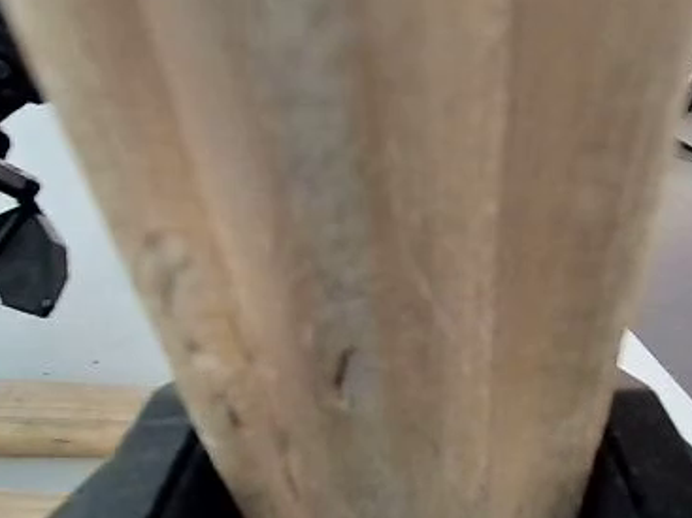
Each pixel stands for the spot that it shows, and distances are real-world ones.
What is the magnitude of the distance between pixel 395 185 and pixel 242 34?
0.01 meters

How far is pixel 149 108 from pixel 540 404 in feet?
0.14

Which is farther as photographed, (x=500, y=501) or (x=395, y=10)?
(x=500, y=501)

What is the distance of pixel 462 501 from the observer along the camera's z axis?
5.8 cm

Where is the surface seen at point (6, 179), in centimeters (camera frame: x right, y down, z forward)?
(-13.2, -3.0, 23.8)

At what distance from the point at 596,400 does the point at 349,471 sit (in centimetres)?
2.6

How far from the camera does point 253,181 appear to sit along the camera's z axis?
0.148ft

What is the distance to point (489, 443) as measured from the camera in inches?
2.17

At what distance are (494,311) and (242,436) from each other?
2.9 cm

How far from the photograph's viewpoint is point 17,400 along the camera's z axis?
11.59 inches

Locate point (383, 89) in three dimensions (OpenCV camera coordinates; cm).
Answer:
(0.3, -1.2, 4.1)

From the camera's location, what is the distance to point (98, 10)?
0.04 m

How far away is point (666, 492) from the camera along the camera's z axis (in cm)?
5.4

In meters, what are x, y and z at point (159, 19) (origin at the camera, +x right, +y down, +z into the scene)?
(-0.012, -0.016, 0.041)

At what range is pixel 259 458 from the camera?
0.193ft

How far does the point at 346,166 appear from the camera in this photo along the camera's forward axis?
0.04 metres

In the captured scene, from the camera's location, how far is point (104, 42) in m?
0.04

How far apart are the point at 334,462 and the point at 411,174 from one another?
0.099ft

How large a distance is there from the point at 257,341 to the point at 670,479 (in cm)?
4.5
